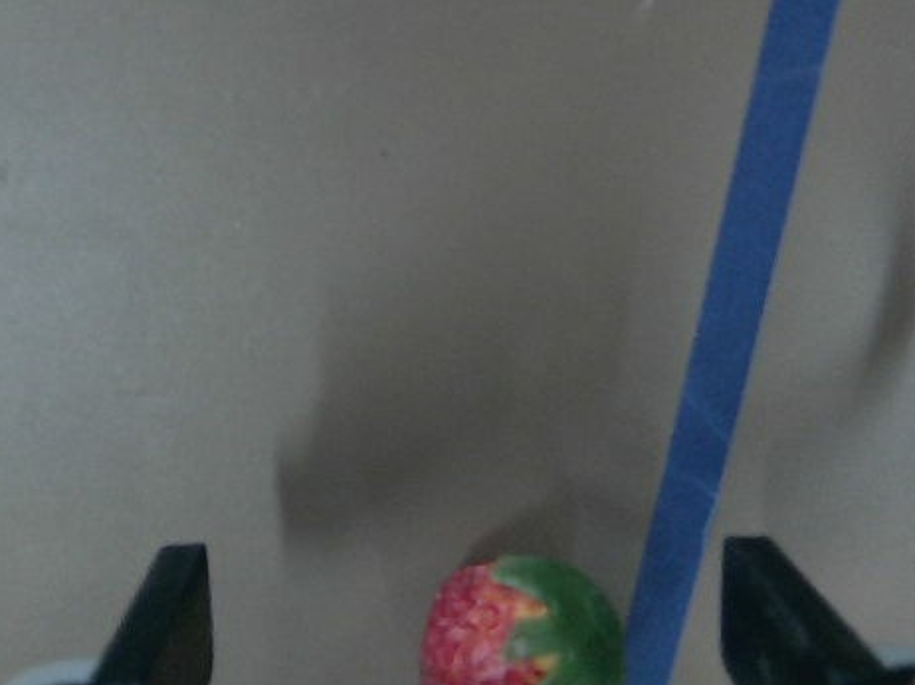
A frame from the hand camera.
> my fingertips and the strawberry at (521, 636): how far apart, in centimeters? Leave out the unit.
1.9
